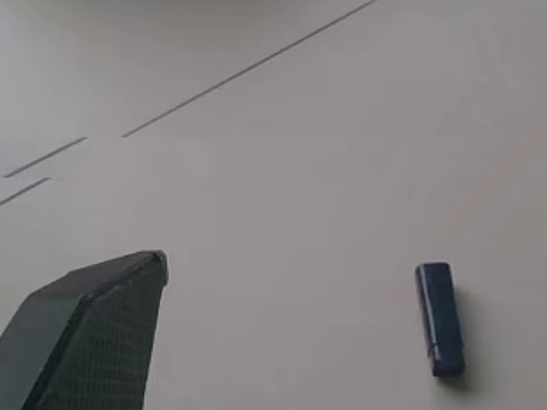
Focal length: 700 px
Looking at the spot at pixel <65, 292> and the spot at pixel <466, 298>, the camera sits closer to the spot at pixel <65, 292>.
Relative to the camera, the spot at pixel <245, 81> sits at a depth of 12 inches.
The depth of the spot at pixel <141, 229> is 10 inches.
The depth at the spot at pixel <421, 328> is 8 inches.
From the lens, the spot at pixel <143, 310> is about 4 inches away.
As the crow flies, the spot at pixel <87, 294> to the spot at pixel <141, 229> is 7 inches.
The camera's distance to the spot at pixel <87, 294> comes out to 3 inches.
